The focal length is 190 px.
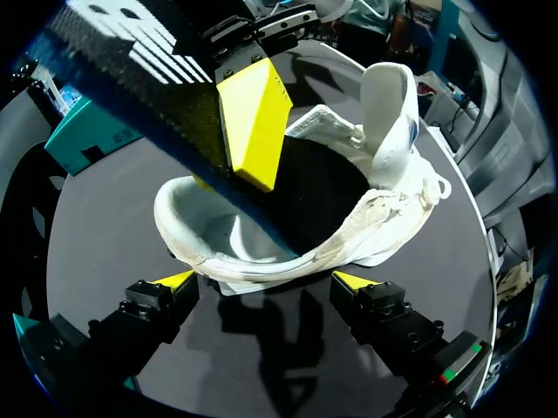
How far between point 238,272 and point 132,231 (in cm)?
20.7

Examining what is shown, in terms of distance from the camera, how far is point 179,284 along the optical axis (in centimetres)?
8.4

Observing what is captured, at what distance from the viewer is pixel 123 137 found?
26.5cm

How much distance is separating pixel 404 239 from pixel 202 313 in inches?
8.27

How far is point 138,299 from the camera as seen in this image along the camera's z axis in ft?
0.189

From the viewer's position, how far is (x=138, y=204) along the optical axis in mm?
219

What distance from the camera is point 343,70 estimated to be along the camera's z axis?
394mm

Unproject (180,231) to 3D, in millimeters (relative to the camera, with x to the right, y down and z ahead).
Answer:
(-45, 11, 82)

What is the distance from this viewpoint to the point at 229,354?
0.138 metres

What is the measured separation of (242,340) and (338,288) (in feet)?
0.386

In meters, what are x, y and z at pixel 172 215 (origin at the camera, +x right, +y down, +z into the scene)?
(-0.049, 0.003, 0.080)

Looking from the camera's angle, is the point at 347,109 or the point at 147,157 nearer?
the point at 147,157

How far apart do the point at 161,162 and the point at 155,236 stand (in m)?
0.126

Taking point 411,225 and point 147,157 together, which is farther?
point 147,157

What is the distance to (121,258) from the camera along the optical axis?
0.600ft

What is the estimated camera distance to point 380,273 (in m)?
0.167

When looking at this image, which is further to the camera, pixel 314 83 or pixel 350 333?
pixel 314 83

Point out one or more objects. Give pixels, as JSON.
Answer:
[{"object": "tongue", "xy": [387, 113]}]
